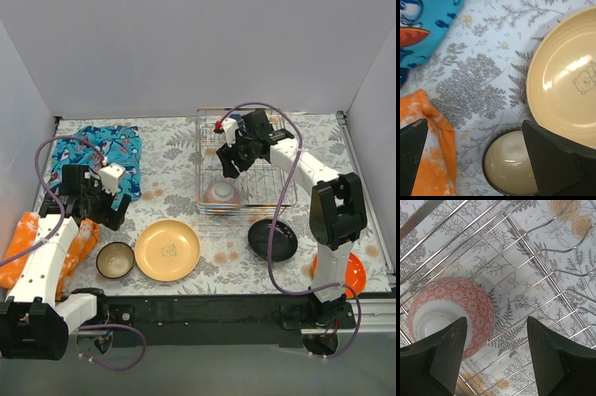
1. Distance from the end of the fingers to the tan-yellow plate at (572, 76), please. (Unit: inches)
7.4 inches
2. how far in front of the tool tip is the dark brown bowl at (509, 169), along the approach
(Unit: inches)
0.4 inches
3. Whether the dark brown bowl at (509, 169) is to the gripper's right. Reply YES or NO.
YES
